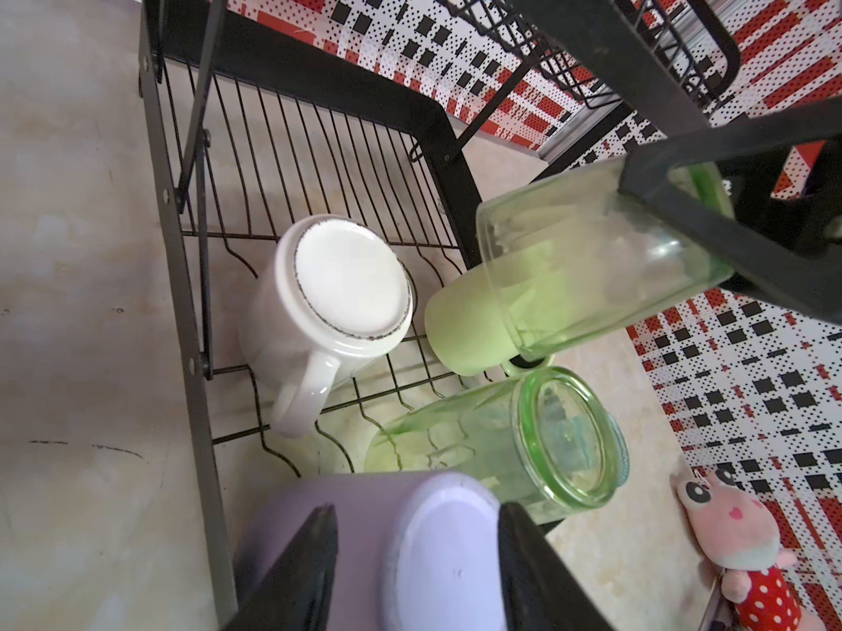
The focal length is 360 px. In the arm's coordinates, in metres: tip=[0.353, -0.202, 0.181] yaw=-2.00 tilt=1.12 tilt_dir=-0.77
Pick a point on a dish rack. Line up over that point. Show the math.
Dish rack: pixel (286, 135)
Going straight down, the gripper lands at: (376, 533)
Gap right in the image ≈ -0.040 m
Gap up in the image ≈ 0.321 m
Image right, in the arm's axes = (cos(yaw), sin(yaw)) = (cos(-2.00), sin(-2.00)) = (-0.416, -0.909)
Image up, in the arm's axes = (-sin(yaw), cos(yaw)) = (0.909, -0.416)
Move = gap right · image right + gap up · image up = -0.040 · (-0.416, -0.909) + 0.321 · (0.909, -0.416) = (0.308, -0.097) m
New position = tip + move = (0.353, -0.202) + (0.308, -0.097) = (0.661, -0.299) m
Distance to move = √(0.308² + (-0.097)²) = 0.323 m
Lined up before the move (within 0.02 m)? 0.323 ≥ 0.02, so no
